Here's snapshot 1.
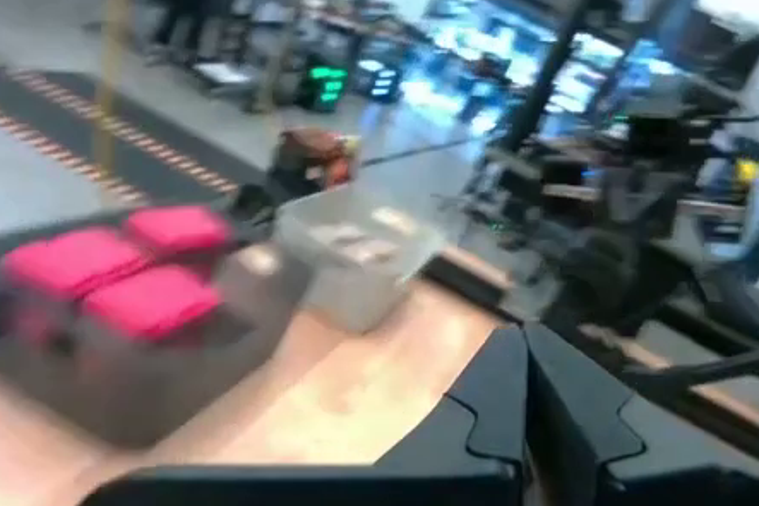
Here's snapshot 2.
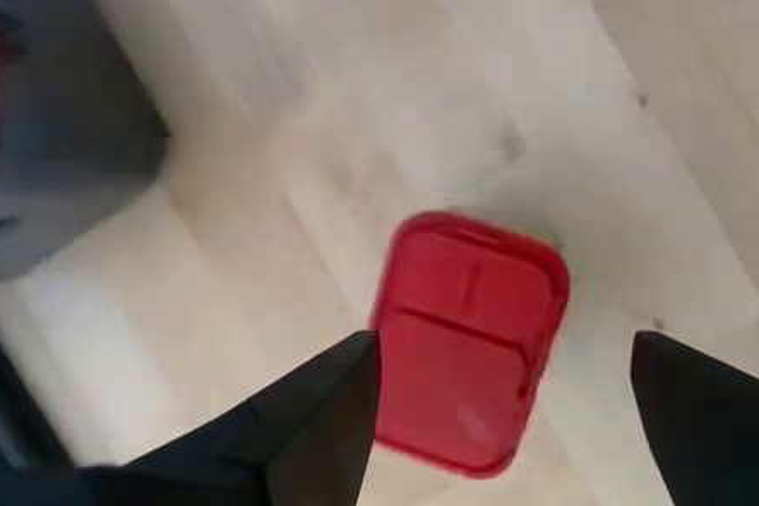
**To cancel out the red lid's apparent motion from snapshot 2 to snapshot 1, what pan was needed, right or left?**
Left

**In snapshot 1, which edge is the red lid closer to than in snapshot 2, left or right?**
Left

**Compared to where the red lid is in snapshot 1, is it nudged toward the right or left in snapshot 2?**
Right

